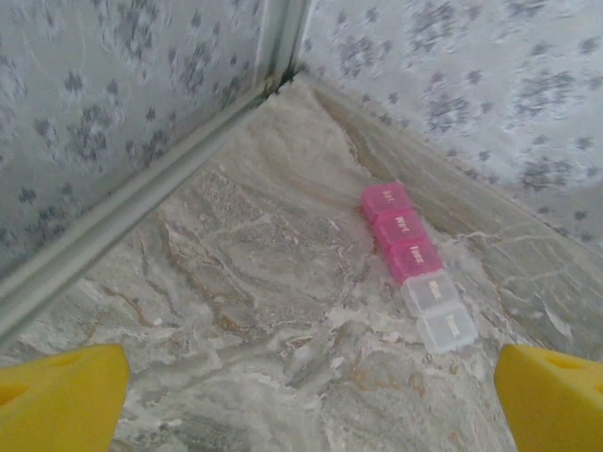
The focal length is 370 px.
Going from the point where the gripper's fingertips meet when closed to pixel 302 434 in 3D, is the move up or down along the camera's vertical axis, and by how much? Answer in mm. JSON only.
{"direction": "down", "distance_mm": 96}

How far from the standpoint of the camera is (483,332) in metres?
0.300

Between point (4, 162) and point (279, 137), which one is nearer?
point (4, 162)

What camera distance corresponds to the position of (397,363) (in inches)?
10.62

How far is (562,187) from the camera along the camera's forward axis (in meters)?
0.374

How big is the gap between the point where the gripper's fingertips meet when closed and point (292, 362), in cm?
17.0

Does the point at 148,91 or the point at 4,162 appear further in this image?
the point at 148,91

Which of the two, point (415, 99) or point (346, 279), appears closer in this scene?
point (346, 279)

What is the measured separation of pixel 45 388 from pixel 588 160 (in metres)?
0.429

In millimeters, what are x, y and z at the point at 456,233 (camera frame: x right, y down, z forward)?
(142, 6, 349)

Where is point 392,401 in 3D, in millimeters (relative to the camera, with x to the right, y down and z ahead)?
(60, 121, 255)

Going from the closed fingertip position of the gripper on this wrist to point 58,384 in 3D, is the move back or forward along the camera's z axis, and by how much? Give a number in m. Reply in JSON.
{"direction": "back", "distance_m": 0.023}

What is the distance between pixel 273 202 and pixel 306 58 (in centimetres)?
21.5

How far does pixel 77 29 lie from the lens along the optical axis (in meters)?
0.217

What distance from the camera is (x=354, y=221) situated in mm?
327

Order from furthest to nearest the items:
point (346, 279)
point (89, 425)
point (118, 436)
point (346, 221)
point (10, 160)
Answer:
point (346, 221) > point (346, 279) > point (10, 160) > point (118, 436) > point (89, 425)

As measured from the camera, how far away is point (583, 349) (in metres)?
0.315

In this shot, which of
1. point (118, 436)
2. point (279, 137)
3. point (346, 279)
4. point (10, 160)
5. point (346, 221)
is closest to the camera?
point (118, 436)

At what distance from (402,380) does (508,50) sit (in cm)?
29.2

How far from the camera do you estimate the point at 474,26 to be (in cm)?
32.3

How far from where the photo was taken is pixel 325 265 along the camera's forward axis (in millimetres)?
298

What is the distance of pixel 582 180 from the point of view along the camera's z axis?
0.358 m

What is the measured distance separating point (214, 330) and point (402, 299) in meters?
0.149

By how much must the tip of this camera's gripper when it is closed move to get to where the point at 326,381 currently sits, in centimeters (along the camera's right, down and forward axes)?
(1.3, 7.1, 15.8)

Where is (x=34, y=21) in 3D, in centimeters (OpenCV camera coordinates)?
(-14.4, -10.9, 19.5)

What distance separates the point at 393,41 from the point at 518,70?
0.120 m

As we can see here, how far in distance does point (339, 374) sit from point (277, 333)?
5.1cm
